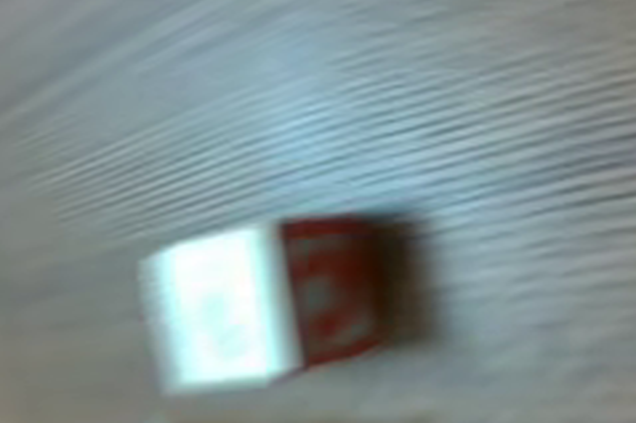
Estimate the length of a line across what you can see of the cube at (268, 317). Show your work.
Actual size ≈ 2.9 cm
Endpoints: (249, 227), (281, 376)
Size in the image = √((281 - 249)² + (376 - 227)²) = 152 px
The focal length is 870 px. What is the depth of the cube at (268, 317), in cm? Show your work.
Distance = focal length · actual size / size in the image = 870 · 2.9 / 152 = 16.6 cm
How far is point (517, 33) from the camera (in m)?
0.157
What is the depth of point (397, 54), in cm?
17.3
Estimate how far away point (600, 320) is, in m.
0.153
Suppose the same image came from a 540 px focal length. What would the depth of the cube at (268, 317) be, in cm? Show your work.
Distance = focal length · actual size / size in the image = 540 · 2.9 / 152 = 10.3 cm
